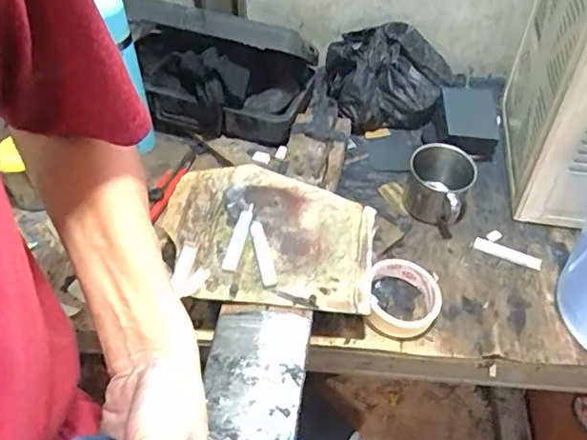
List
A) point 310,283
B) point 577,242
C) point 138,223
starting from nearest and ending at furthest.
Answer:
1. point 138,223
2. point 310,283
3. point 577,242

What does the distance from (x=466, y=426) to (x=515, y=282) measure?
85.0 centimetres

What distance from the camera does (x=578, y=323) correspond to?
2.070 feet

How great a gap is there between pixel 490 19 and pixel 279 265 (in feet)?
2.025

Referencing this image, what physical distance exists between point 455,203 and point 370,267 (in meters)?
0.148

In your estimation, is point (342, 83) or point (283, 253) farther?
point (342, 83)

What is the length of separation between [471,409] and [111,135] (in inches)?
49.89

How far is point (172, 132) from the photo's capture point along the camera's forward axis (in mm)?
842

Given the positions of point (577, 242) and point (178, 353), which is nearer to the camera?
point (178, 353)

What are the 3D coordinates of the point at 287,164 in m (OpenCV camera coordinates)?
(-0.008, -0.075, 0.748)

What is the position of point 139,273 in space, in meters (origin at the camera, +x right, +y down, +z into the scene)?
(-0.108, 0.038, 0.398)

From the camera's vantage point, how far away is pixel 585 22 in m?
0.563

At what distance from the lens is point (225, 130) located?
809 millimetres

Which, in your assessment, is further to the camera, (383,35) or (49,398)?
(383,35)

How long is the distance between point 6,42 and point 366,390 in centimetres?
127.5

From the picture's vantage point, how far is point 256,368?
21.41 inches

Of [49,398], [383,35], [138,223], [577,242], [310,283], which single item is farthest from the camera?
[383,35]

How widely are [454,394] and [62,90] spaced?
4.246 ft

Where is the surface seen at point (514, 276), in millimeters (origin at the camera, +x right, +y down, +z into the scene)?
(272, 70, 676)

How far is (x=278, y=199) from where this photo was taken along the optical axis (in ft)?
2.208

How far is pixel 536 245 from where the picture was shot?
0.713 m

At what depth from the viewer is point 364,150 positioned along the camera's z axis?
832 mm

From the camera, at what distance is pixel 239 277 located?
23.86 inches
